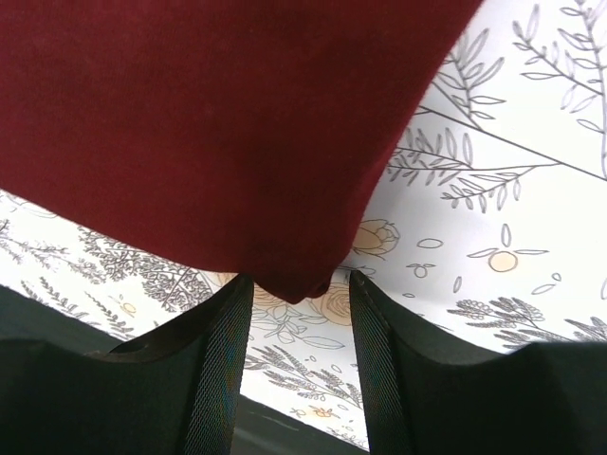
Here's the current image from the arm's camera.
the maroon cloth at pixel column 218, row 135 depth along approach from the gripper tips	1.9 centimetres
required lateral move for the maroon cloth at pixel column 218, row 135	left
